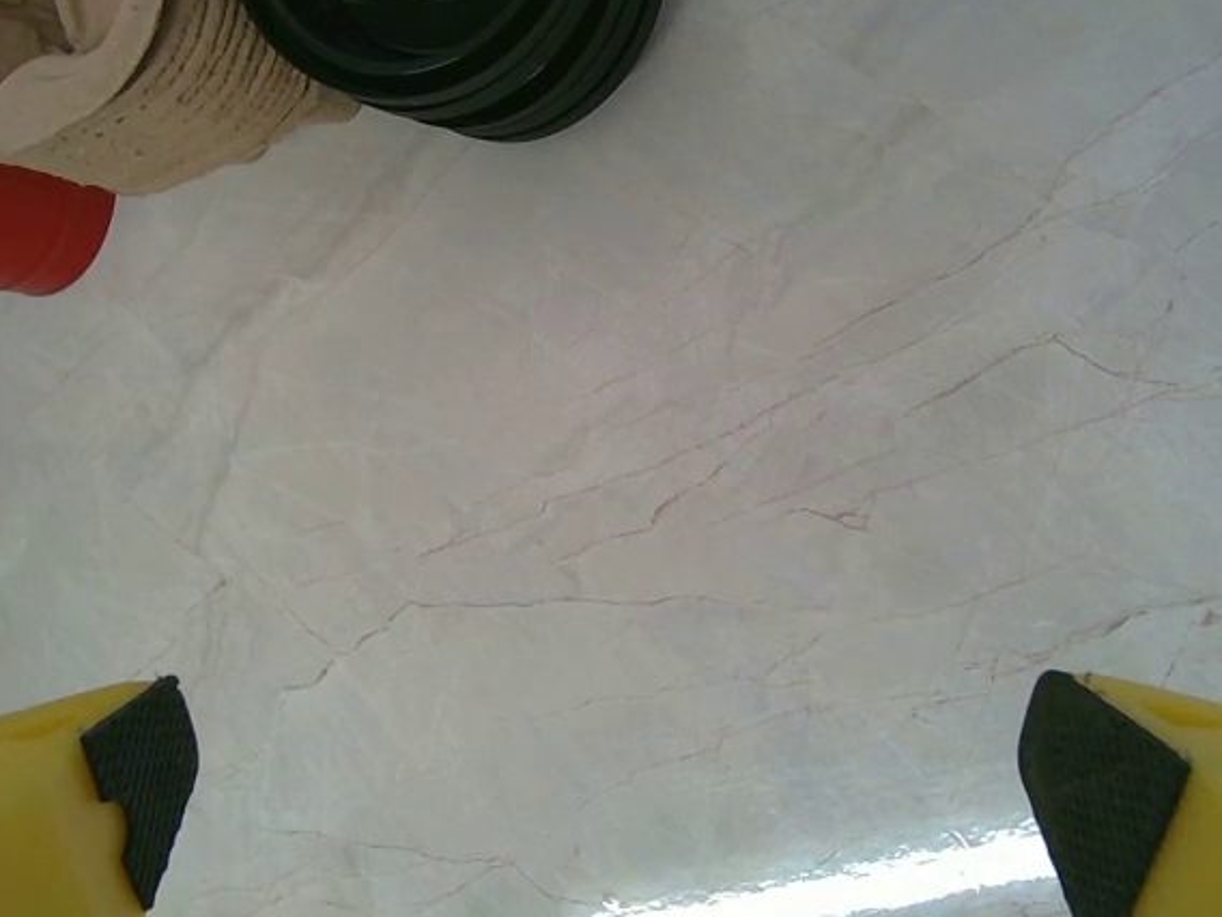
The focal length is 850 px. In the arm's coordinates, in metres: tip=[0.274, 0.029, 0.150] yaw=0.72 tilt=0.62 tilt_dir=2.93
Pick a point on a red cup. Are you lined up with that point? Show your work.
Red cup: pixel (16, 229)
Where the gripper would land if it went straight down: (812, 547)
Gap right in the picture ≈ -0.276 m
Gap up in the picture ≈ 0.106 m
Picture right, in the arm's axes = (cos(yaw), sin(yaw)) = (cos(0.72), sin(0.72)) = (0.752, 0.659)
Picture up, in the arm's axes = (-sin(yaw), cos(yaw)) = (-0.659, 0.752)
Move = gap right · picture right + gap up · picture up = -0.276 · (0.752, 0.659) + 0.106 · (-0.659, 0.752) = (-0.277, -0.102) m
New position = tip + move = (0.274, 0.029) + (-0.277, -0.102) = (-0.003, -0.073) m
Distance to move = √((-0.277)² + (-0.102)²) = 0.295 m
Lined up (within 0.02 m)? 0.295 ≥ 0.02, so no
